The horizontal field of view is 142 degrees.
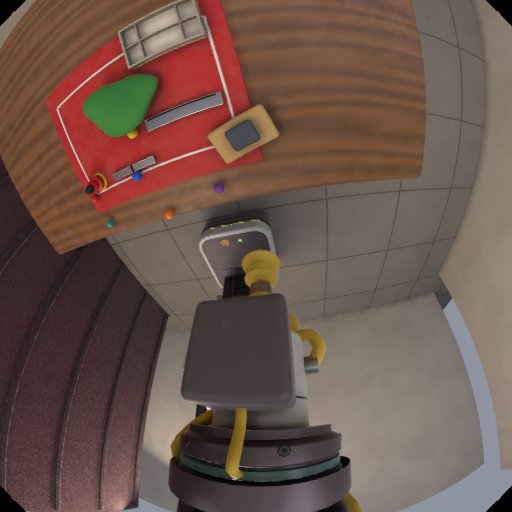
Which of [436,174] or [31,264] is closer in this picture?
[31,264]

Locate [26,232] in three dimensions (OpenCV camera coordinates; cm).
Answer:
(-149.4, -15.3, 74.0)

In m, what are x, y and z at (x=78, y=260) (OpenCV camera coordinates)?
(-1.390, 0.035, 1.205)

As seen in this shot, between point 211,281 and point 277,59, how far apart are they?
183.2 cm

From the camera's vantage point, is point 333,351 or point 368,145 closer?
point 368,145

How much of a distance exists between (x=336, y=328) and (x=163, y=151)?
245.5cm

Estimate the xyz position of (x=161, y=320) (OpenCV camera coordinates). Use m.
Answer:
(-1.136, 0.775, 2.233)

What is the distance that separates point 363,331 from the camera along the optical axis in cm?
211.9

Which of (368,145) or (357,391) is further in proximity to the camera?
(357,391)

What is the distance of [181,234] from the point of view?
1549 mm

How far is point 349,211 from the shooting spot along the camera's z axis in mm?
1385

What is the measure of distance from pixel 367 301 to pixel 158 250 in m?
2.31

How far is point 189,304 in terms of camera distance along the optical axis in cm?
222.2

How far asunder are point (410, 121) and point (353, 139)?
0.563 ft

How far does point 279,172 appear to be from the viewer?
0.45 metres

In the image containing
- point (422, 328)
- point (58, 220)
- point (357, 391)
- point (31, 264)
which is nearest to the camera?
point (58, 220)

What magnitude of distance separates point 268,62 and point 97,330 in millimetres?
1948

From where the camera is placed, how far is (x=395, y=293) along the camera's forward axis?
2100 millimetres

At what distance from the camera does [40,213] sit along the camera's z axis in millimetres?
486

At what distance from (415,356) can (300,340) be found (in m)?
2.64

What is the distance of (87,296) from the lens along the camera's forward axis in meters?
1.26

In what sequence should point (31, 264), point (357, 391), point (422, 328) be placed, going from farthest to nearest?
point (422, 328) → point (357, 391) → point (31, 264)

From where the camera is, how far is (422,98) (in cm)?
27.4
